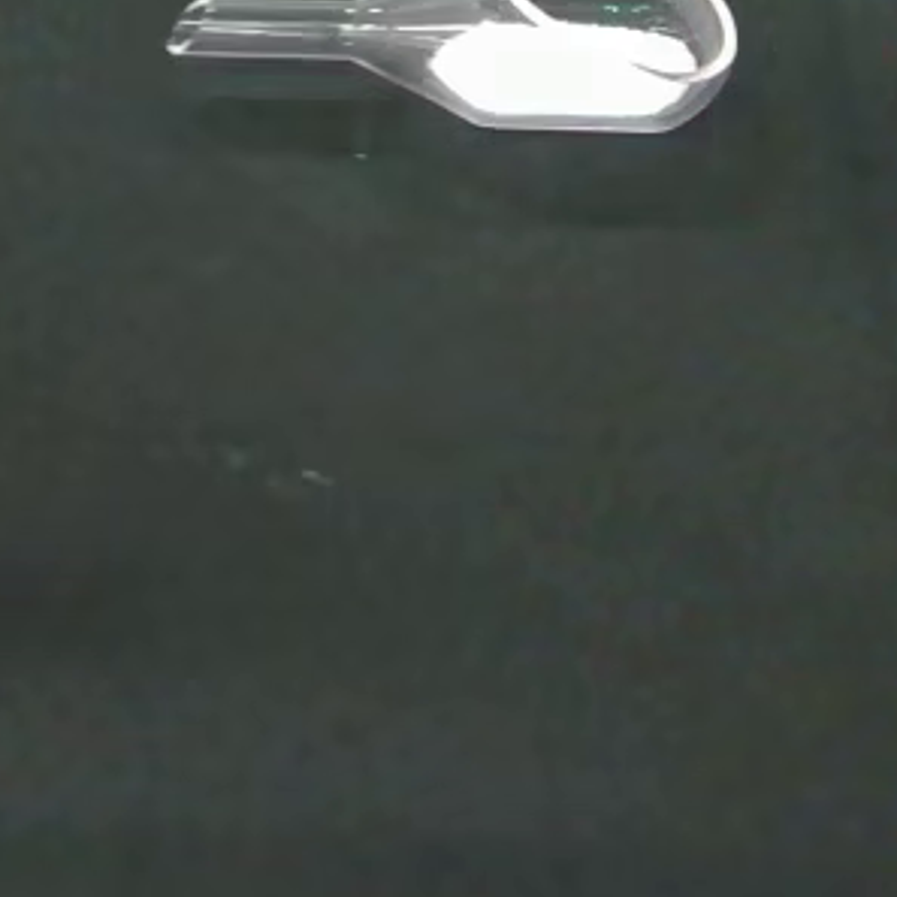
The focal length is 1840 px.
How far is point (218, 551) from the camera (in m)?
0.30
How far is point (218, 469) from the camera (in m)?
0.31
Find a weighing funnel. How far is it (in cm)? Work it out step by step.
Location: (545, 49)
Opposite edges: (177, 22), (735, 43)
Span in pixels = √((735 − 177)² + (43 − 22)²) = 558 px
Physical span ≈ 10.7 cm
Depth = focal length × physical span ÷ span in pixels = 1840 × 10.7 ÷ 558 = 35.3 cm
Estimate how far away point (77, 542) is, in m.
0.30
